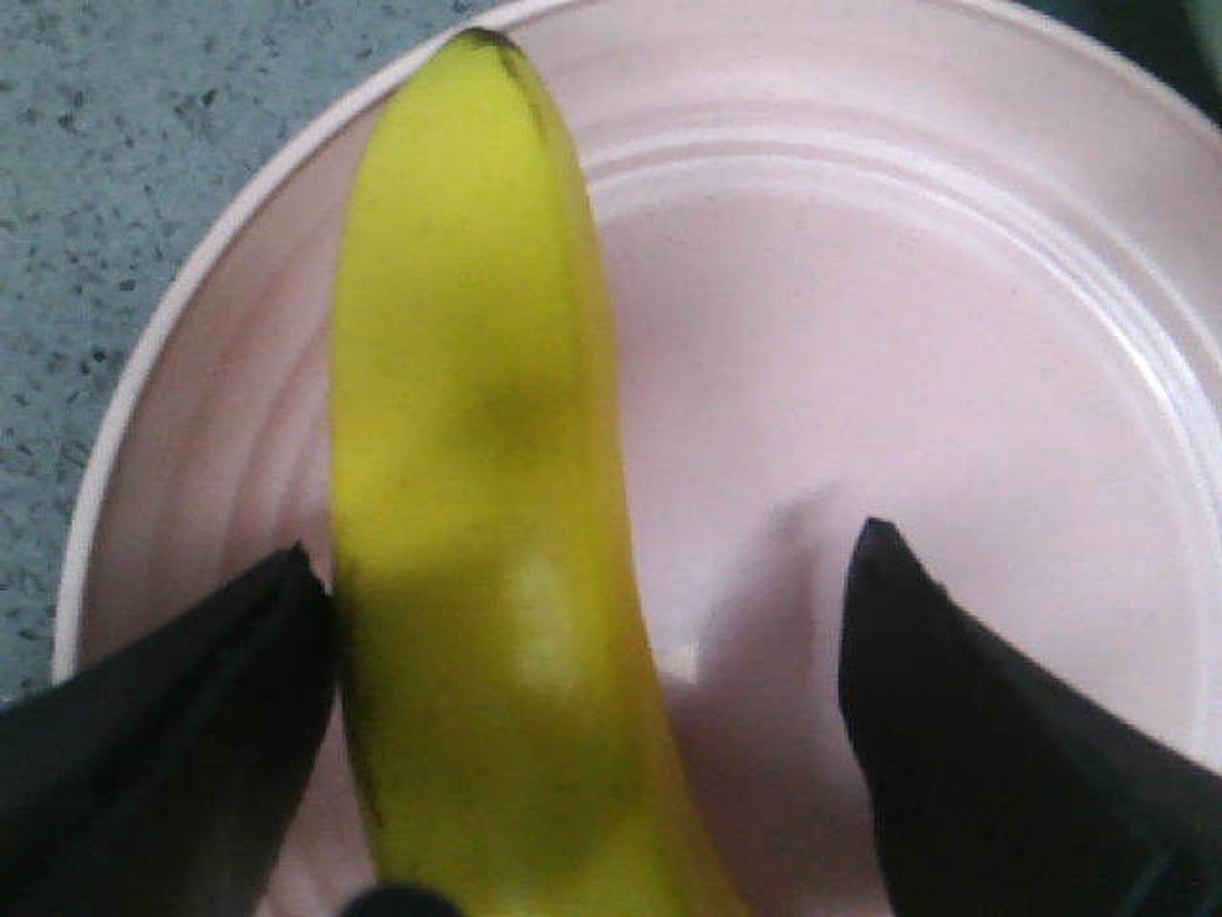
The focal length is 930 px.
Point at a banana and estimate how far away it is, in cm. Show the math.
Pixel: (516, 759)
Opposite edges: (335, 532), (621, 469)
Size in pixels = √((621 − 335)² + (532 − 469)²) = 293 px
Actual size ≈ 3.4 cm
Depth = focal length × actual size ÷ size in pixels = 930 × 3.4 ÷ 293 = 10.8 cm
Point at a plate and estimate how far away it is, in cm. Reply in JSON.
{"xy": [913, 234], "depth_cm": 15.7}
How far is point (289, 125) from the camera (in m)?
0.158
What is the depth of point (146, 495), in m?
0.124
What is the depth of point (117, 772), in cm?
7.1
